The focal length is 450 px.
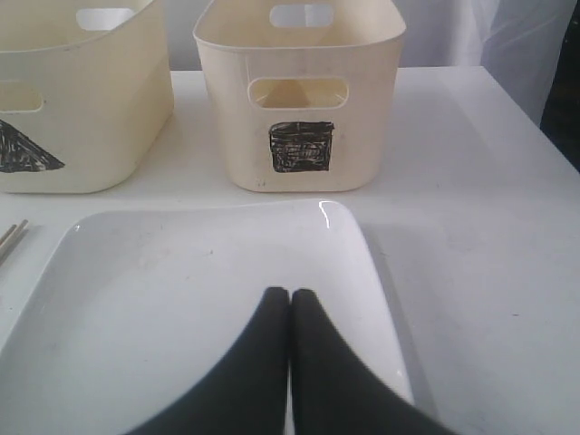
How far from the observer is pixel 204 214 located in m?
0.410

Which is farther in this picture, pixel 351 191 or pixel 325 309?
pixel 351 191

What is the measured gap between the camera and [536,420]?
0.847ft

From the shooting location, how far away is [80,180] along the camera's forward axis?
0.445 metres

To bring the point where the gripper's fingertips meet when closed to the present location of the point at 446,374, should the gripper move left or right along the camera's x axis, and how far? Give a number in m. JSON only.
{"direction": "right", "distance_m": 0.100}

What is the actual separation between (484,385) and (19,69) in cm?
40.8

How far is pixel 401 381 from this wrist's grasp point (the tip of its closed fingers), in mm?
187

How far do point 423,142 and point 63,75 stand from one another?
1.232 feet

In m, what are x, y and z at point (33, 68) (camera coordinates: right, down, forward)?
(-0.204, -0.104, 0.362)

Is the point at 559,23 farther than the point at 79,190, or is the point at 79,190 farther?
the point at 559,23

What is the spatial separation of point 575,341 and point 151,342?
0.285m

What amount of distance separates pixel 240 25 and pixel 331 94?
0.158 metres

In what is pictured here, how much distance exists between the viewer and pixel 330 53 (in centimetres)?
32.5

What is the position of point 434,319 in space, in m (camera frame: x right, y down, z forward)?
(0.103, 0.086, 0.318)

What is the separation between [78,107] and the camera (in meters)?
0.395

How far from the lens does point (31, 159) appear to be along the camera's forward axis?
423 mm

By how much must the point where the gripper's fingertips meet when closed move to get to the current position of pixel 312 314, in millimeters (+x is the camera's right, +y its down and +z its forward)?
(6, -6, -19)

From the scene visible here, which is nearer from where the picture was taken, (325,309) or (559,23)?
(325,309)

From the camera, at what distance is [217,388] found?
7.3 cm

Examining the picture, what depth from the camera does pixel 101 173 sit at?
1.474 feet

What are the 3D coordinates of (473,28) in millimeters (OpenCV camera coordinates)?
(302, -277, 738)

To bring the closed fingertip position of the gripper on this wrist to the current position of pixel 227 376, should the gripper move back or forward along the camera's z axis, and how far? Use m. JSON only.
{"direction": "back", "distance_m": 0.044}

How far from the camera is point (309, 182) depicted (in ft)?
1.403

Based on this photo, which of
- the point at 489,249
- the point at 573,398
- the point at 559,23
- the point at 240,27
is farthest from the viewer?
the point at 559,23

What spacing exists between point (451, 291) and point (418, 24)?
0.551 metres

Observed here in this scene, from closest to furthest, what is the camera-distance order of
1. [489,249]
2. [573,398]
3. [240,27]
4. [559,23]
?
[573,398]
[489,249]
[240,27]
[559,23]

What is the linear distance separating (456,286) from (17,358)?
1.027 ft
